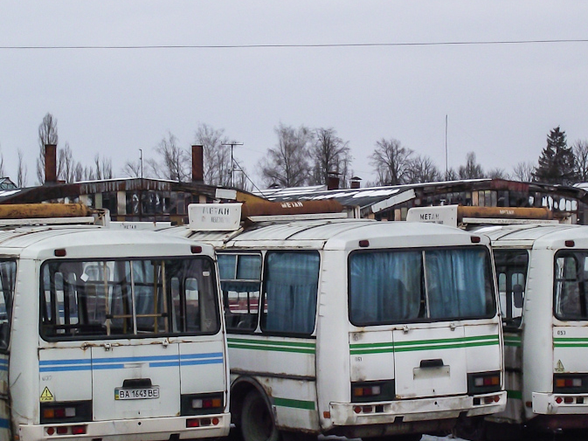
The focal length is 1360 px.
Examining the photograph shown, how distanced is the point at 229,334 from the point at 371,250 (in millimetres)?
2356

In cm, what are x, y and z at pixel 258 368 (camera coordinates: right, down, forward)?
(-40, 167, 1523)

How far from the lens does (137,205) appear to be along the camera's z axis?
127 feet

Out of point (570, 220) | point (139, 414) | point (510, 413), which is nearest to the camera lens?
point (139, 414)

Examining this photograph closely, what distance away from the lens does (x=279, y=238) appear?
1526 cm

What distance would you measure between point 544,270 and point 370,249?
7.95 feet

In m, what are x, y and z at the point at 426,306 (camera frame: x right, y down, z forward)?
(1.43, 0.93, 14.65)

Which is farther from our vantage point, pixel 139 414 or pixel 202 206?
pixel 202 206

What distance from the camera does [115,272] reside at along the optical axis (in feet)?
43.8

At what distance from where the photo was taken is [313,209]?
1761 centimetres

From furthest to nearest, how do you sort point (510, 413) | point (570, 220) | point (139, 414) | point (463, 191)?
point (463, 191)
point (570, 220)
point (510, 413)
point (139, 414)

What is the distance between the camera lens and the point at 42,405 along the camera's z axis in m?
12.7

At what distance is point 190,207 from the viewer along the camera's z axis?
58.6ft

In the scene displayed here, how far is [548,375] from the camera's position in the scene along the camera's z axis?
15.4 metres

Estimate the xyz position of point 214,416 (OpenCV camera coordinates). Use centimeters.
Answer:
(-79, 196, 1352)

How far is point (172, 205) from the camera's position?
128 feet

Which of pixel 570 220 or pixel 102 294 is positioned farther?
pixel 570 220

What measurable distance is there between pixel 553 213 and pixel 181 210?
21.2 metres

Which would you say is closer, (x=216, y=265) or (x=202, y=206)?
(x=216, y=265)

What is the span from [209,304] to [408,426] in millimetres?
2595

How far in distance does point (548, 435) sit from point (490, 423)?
3.66 feet

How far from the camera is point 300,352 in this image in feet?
47.4

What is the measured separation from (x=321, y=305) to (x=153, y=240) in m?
1.95
